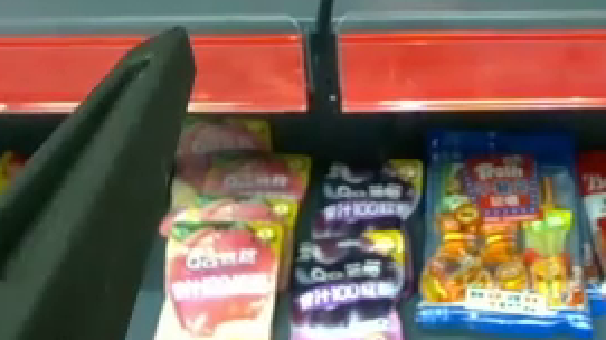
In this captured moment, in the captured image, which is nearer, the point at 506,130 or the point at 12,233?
the point at 12,233

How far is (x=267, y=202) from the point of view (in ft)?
2.540

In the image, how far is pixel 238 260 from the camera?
2.377 ft

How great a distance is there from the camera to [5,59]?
39.8 centimetres

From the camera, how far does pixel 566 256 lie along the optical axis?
685 millimetres

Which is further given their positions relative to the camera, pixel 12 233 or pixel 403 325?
pixel 403 325

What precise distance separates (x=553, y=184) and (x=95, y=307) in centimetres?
69.5

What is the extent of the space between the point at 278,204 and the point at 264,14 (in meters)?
0.413

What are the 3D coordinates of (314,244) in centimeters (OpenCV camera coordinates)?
(1.4, 7.3, 75.2)

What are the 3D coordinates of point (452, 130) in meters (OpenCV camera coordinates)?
(0.163, -0.042, 0.793)

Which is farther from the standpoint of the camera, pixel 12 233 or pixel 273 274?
pixel 273 274

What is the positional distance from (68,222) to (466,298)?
0.616 m

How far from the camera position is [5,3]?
0.409m

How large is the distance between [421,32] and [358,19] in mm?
32

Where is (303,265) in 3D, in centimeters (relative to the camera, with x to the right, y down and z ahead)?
(0.3, 9.0, 73.9)

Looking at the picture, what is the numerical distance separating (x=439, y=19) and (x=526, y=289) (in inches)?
15.36

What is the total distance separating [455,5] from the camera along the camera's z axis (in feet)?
1.177

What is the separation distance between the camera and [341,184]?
787mm

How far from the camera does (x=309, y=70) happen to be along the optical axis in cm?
37.1

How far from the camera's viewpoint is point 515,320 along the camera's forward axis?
2.156ft

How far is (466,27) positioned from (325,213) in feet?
1.432
